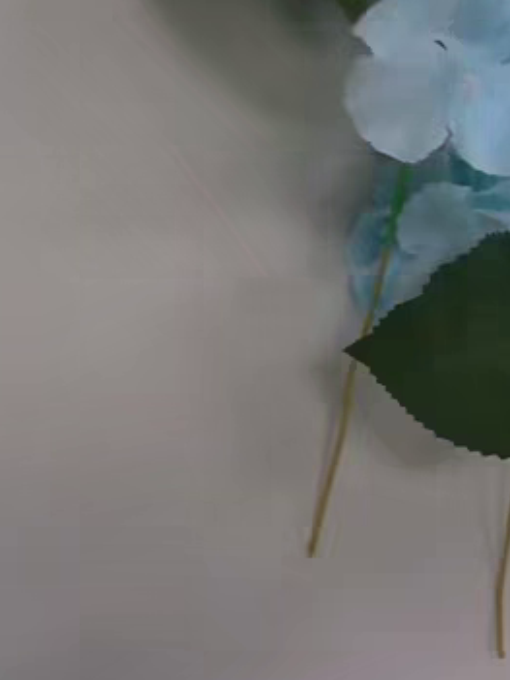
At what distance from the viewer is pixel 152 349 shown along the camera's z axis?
0.28 m

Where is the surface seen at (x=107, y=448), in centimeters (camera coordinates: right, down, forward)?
(-5.2, 3.8, 27.6)

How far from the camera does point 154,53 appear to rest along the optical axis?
0.852 feet

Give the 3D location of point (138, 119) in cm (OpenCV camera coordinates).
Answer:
(-4.0, -7.7, 26.1)

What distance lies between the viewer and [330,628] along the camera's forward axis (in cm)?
34.7

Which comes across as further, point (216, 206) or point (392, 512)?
point (392, 512)

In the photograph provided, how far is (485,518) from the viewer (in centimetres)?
39.2

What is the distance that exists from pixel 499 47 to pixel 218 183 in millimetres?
112

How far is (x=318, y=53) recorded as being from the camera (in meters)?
0.29

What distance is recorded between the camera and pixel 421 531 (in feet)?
1.21

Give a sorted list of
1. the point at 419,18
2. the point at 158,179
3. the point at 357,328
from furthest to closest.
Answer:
the point at 357,328 → the point at 158,179 → the point at 419,18

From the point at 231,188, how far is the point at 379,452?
140mm

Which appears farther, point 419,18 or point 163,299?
point 163,299

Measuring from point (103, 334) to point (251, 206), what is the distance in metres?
0.07

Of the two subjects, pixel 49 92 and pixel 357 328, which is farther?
pixel 357 328

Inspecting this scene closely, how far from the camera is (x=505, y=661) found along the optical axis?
16.49 inches

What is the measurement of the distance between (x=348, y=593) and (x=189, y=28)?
24.9cm

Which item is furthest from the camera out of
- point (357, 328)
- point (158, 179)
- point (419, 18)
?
point (357, 328)

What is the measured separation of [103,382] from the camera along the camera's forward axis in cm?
27.1

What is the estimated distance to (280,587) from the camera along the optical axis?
32.8 cm

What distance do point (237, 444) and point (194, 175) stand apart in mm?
106

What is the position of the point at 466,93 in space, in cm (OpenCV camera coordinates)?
(6.3, -7.4, 22.1)

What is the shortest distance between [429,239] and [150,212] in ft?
0.35
